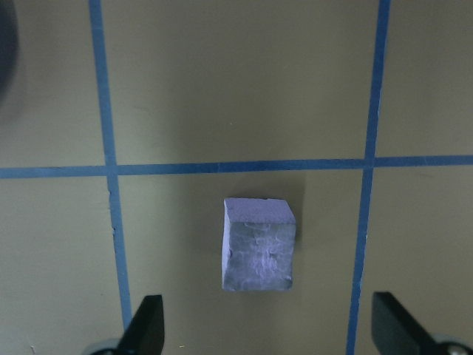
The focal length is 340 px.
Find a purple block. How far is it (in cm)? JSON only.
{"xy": [260, 225], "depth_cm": 27.4}
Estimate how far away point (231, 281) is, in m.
0.284
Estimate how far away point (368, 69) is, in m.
0.303
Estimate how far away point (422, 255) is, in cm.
35.6
